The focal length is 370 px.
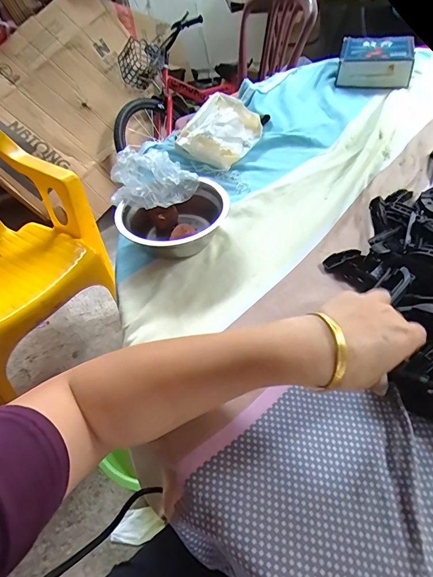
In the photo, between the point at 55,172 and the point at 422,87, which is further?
the point at 55,172

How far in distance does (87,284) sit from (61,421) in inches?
32.84

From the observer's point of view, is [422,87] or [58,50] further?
[58,50]

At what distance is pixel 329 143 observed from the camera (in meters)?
0.616

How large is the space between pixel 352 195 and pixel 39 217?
168.5cm

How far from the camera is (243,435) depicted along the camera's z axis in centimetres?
30.4

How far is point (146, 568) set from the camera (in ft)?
1.580

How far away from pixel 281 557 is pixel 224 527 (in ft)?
0.140

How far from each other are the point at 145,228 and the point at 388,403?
34.9 centimetres

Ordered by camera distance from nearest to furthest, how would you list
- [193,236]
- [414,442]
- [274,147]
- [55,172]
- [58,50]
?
[414,442]
[193,236]
[274,147]
[55,172]
[58,50]

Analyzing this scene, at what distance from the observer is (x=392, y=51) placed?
753mm

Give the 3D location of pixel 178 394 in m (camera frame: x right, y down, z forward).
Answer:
(-0.028, 0.079, 0.274)

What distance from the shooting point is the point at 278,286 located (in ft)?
1.332

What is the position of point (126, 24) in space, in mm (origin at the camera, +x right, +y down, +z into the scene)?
(-568, -1664, 2321)

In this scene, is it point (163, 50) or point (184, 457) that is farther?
point (163, 50)

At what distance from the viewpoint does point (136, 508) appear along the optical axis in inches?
39.19

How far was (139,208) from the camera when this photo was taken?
1.587 feet

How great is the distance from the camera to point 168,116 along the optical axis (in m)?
2.086

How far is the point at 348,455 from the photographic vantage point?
0.291m

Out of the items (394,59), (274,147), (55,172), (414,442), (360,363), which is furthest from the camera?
(55,172)

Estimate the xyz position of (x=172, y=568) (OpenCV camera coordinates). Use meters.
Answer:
(-0.057, 0.360, 0.474)

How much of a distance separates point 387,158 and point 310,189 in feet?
0.509

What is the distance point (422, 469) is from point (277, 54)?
5.717 ft
